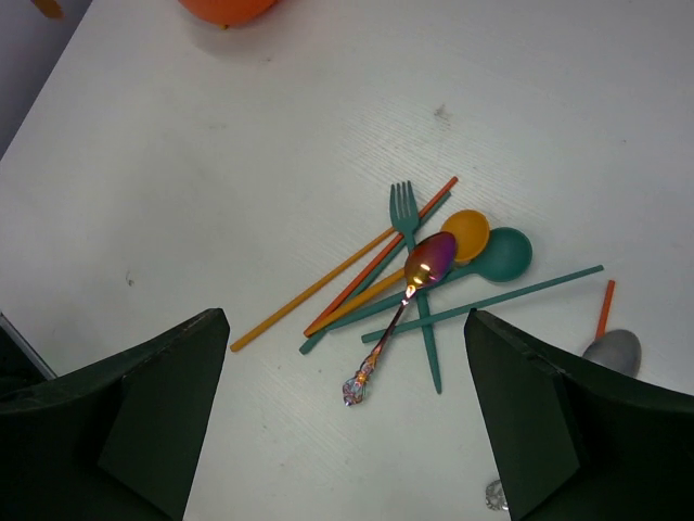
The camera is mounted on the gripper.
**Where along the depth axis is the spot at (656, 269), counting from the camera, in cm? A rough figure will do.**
30

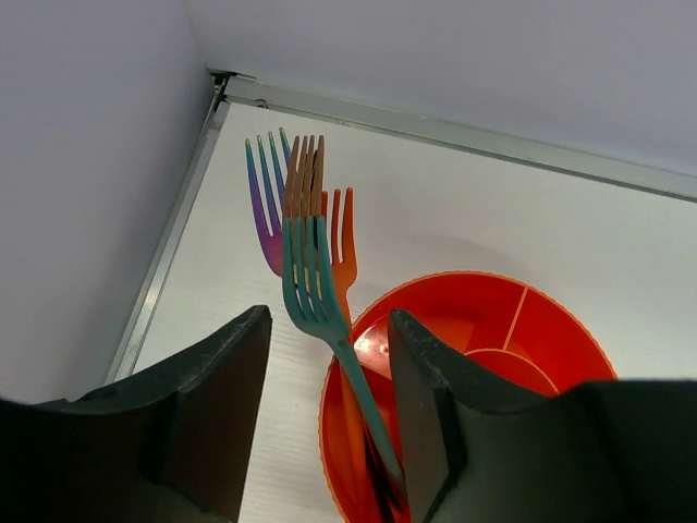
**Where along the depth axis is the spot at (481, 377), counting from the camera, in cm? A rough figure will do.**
8

